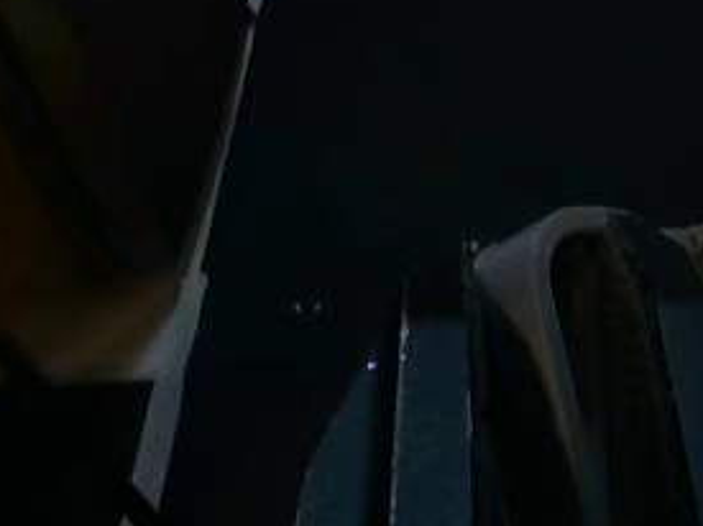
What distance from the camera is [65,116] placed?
921 mm

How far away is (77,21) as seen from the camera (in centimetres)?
87.9

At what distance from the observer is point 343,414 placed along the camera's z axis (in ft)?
0.274

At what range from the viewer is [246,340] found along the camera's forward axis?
103.9 cm

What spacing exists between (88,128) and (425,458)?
0.906m

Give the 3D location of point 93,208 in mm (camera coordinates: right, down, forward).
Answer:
(-241, -55, 1013)

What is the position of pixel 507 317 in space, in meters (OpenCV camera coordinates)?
(0.015, 0.005, 0.099)

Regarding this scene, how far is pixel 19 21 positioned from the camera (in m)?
0.852

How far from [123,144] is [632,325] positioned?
928 mm

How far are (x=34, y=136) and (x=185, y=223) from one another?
8.87 inches

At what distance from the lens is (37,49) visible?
873 mm

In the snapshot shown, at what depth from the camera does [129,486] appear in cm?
88.6

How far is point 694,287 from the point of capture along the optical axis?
87 mm

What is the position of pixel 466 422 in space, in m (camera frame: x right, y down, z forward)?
(0.009, 0.011, 0.078)

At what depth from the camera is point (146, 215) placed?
1.042 metres
